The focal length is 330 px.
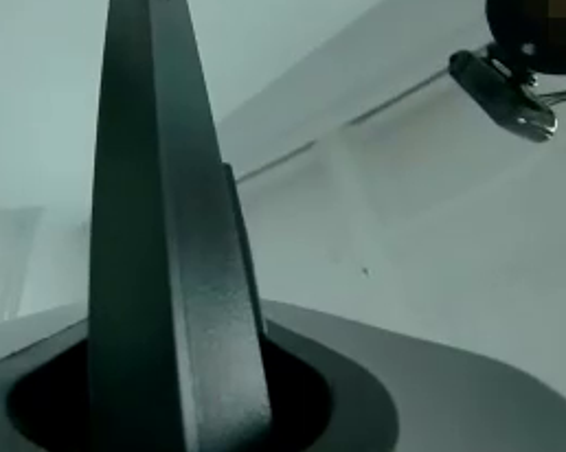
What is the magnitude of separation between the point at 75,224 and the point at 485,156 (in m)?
3.59

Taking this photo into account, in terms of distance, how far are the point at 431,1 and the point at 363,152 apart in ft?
4.03

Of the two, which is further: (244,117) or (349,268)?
(349,268)

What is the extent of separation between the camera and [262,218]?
3.05 meters

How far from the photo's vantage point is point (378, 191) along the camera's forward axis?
8.190 feet

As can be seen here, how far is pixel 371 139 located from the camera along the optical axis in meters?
2.63

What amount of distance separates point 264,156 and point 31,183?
199.7 centimetres

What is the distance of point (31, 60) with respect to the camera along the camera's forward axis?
4.088 feet

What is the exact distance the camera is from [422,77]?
86.18 inches

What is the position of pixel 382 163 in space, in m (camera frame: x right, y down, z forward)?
(0.754, -0.439, 2.528)

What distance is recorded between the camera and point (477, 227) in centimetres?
206.2

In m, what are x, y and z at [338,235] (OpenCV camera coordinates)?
(0.409, 0.076, 2.572)

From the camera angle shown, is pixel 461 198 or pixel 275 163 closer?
pixel 461 198

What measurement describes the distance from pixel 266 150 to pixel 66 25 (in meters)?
1.76

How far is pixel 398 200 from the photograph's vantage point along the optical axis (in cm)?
239.6

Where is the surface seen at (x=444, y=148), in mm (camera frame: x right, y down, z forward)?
(1131, -482, 2284)

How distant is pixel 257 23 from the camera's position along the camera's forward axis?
4.776 ft

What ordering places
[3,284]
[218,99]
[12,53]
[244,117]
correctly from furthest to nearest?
[3,284] > [244,117] > [218,99] > [12,53]

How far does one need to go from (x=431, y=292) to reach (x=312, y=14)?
5.731 ft

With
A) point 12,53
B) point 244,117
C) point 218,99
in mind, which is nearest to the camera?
point 12,53

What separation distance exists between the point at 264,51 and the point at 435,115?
142.4cm

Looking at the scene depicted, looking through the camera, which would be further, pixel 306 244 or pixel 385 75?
pixel 306 244

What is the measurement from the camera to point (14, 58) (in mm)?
1196
